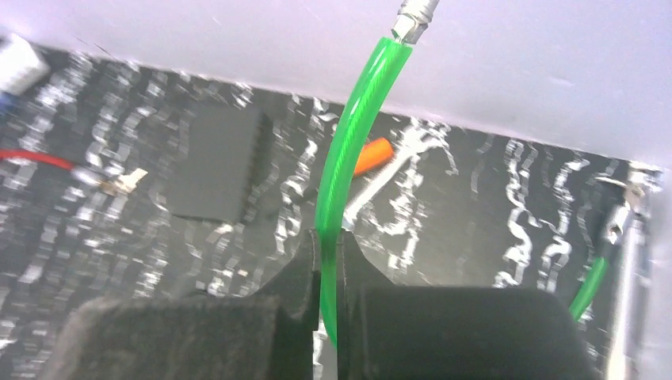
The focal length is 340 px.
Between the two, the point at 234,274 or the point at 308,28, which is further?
the point at 234,274

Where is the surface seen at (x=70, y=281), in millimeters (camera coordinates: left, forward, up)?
(374, 477, -124)

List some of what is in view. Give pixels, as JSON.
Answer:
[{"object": "green cable", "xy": [353, 134]}]

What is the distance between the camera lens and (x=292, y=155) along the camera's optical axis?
0.47 metres

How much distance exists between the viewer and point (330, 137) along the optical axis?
0.47m

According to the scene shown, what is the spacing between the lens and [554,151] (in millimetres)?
413

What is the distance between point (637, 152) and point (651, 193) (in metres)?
0.05

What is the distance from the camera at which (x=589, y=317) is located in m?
0.36

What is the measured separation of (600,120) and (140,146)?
23.52 inches

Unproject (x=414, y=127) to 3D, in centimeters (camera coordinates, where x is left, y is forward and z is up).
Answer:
(-10.3, 45.2, 8.6)

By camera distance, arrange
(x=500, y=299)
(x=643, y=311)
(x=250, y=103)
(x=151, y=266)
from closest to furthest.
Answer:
(x=500, y=299), (x=643, y=311), (x=151, y=266), (x=250, y=103)

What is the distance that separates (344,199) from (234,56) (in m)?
0.41

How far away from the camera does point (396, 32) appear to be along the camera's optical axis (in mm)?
110

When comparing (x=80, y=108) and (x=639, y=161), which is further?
(x=80, y=108)

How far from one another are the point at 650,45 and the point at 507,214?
0.20 metres

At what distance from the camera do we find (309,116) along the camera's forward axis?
48.5cm

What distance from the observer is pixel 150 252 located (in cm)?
46.7

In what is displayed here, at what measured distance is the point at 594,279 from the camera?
1.206 ft
